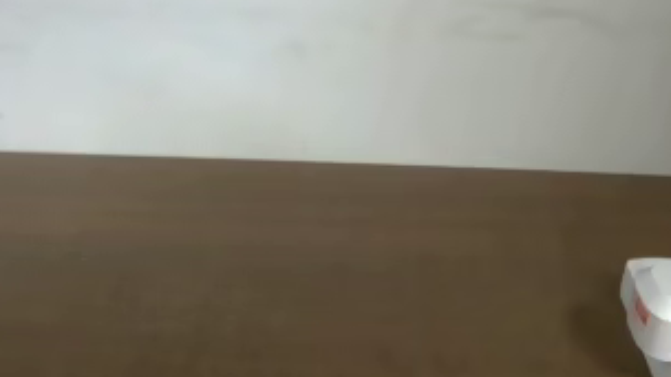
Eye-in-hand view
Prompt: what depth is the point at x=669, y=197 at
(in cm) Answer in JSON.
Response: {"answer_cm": 57.4}

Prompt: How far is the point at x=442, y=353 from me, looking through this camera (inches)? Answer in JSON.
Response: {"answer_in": 15.4}

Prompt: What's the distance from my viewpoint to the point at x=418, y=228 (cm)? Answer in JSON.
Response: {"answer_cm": 52.8}

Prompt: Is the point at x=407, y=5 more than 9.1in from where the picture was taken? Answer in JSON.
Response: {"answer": true}

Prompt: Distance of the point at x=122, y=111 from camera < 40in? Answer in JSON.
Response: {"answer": true}

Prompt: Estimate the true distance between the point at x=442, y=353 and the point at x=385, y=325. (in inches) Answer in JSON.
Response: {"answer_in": 1.6}

